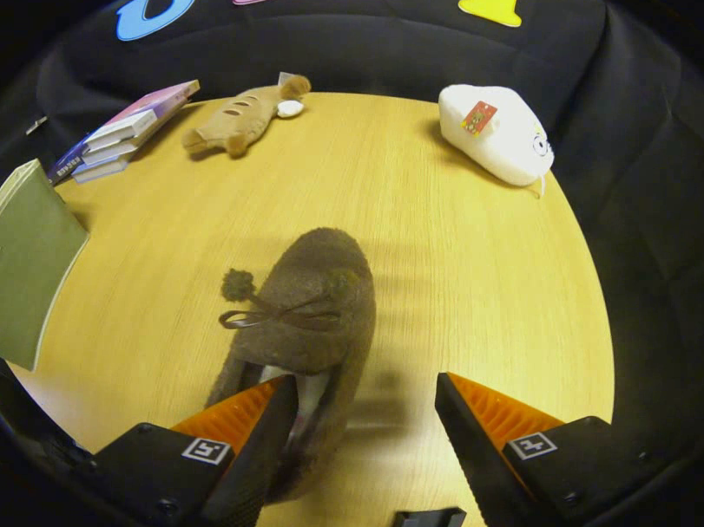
### From the camera's viewpoint, is the tabletop located at <465, 294> closer in than the point located at <243, 116>? Yes or no?
Yes.

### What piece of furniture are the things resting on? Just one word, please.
Table

### Please determine how far apart the white plush located at <495, 134> and the tabletop located at <465, 294> are.
23.6 cm.

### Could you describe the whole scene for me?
A fuzzy brown slipper with a bow lies on a light wooden surface, between the viewer and two plush toys, one brown and one white, near the far edge. A stack of cases or books and a green object are on the left, and dark fabric surrounds the area. Two black gripper fingers with orange pads reach in from the bottom of the view.

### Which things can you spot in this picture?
I can see a fuzzy brown slipper, a brown plush toy, a white plush toy, a stack of cases or books, a green object and a gripper with orange pads.

